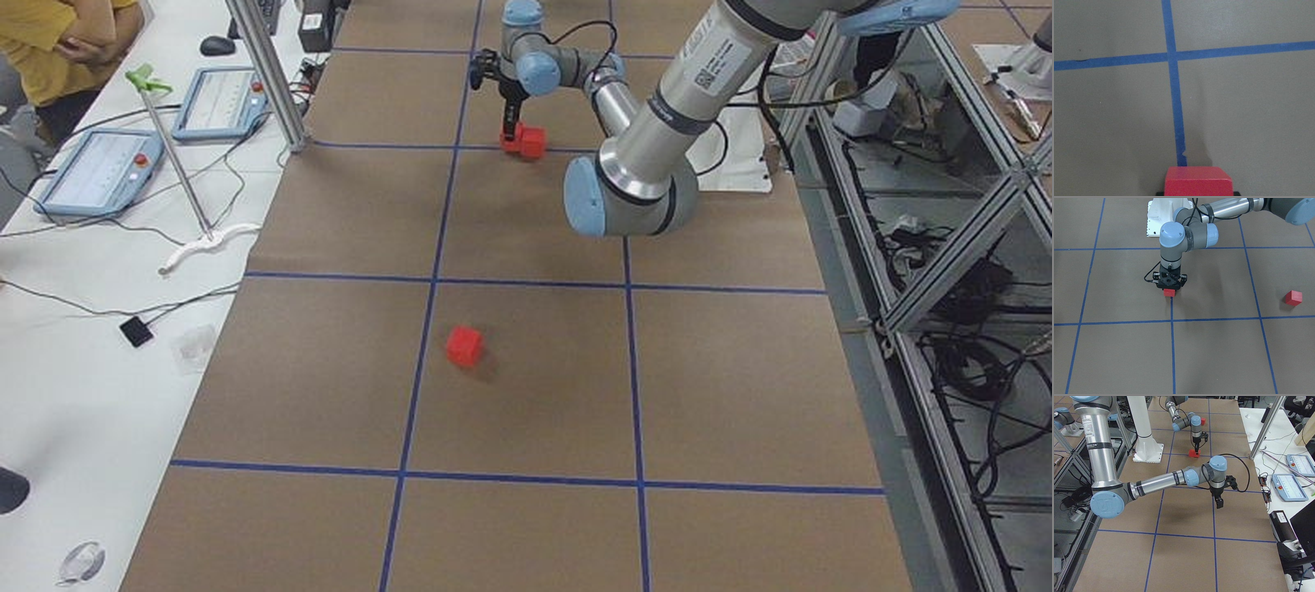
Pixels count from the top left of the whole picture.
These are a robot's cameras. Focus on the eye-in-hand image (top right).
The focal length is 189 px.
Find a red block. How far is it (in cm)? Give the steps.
Pixel: (1198, 179)
Edges: (1165, 181), (1231, 181)
Size in pixels = 1231 - 1165 = 66 px
Actual size ≈ 5.2 cm
Depth = focal length × actual size / size in pixels = 189 × 5.2 / 66 = 14.9 cm
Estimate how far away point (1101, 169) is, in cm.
19.1
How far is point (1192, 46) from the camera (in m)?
0.21
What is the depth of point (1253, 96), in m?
0.21
